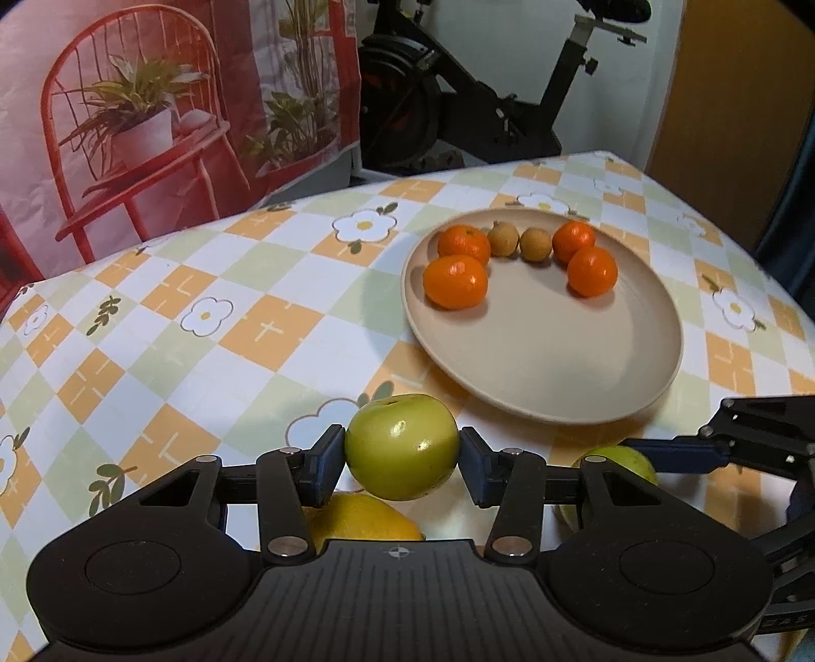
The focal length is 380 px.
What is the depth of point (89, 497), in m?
0.164
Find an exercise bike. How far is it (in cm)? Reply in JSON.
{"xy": [406, 111], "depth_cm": 108.1}
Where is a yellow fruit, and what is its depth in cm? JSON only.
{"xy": [502, 238], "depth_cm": 27.0}
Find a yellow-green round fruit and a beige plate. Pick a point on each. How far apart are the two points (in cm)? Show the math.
Yellow-green round fruit: at (400, 440), depth ~ 13.0 cm
Beige plate: at (541, 352), depth ~ 22.5 cm
Difference across the image ~ 9.2 cm
Depth difference = 22.5 - 13.0 = 9.5 cm
Straight-line distance = sqrt(difference across the image**2 + depth difference**2) = sqrt(9.2**2 + 9.5**2) = 13.2 cm
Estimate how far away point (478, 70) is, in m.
1.084
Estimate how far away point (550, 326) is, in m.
0.238
